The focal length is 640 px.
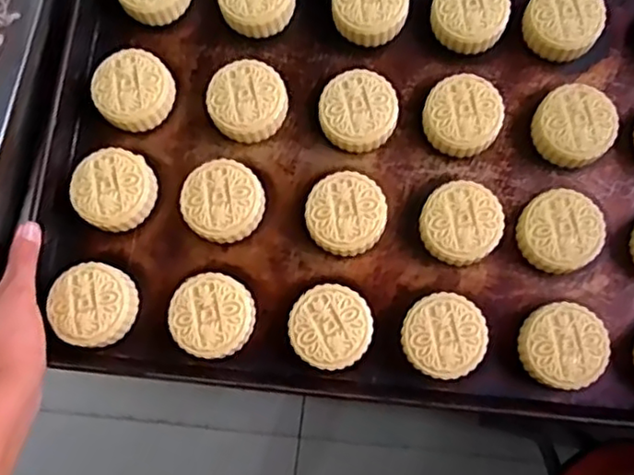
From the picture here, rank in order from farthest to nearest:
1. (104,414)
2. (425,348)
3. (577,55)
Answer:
(104,414)
(577,55)
(425,348)

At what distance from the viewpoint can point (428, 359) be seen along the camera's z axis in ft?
1.626

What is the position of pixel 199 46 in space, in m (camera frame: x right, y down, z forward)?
(-0.106, -0.174, 0.596)

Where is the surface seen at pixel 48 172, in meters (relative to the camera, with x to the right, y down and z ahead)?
(-0.225, -0.055, 0.556)

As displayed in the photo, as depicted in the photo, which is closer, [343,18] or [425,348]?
[425,348]

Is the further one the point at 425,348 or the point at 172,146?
the point at 172,146

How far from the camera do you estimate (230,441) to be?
1.340m

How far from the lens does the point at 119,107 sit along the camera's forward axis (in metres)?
0.556

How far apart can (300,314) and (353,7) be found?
26.6 centimetres

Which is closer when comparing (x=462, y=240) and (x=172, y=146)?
(x=462, y=240)

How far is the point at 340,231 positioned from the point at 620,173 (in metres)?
0.249

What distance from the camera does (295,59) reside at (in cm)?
58.5

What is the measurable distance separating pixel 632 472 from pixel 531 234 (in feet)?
1.527

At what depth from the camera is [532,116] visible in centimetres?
55.2

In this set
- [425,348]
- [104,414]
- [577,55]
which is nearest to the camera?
[425,348]

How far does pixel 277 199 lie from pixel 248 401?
0.890 m

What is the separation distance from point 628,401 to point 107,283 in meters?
0.428

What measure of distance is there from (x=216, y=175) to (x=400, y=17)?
0.689 ft

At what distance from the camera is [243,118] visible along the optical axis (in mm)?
545

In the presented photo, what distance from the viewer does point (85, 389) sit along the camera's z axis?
1.314m

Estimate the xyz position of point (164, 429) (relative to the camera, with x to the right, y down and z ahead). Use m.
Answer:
(-0.311, 0.394, 1.342)

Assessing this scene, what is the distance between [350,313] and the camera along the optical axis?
1.658 feet

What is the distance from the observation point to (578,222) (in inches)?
19.87
